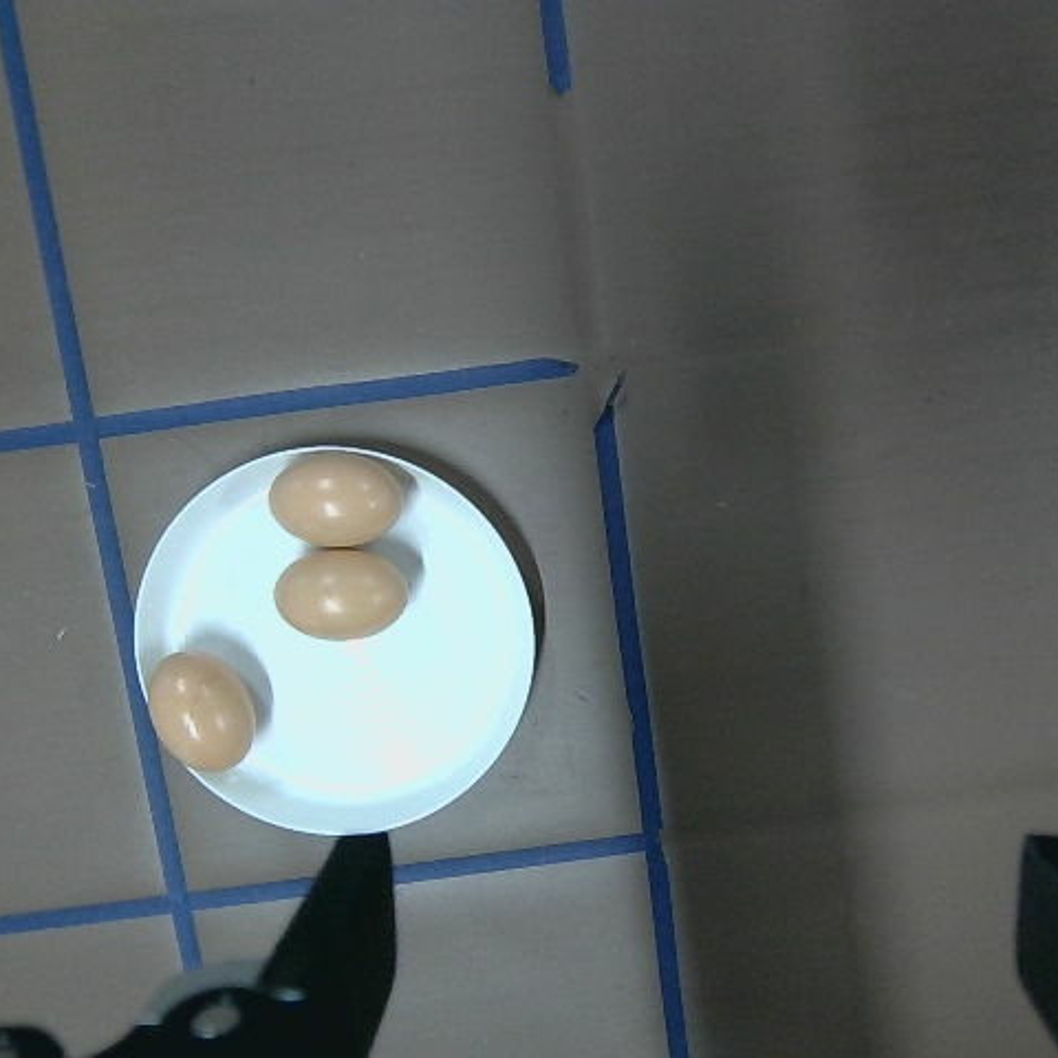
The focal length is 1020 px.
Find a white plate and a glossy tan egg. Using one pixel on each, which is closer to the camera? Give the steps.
White plate: pixel (384, 726), depth ≈ 49.0 cm
Glossy tan egg: pixel (336, 594), depth ≈ 43.9 cm
Comparison: 43.9 < 49.0
Closer: glossy tan egg
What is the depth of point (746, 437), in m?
0.476
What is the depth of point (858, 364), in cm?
47.1
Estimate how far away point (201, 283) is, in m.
0.462
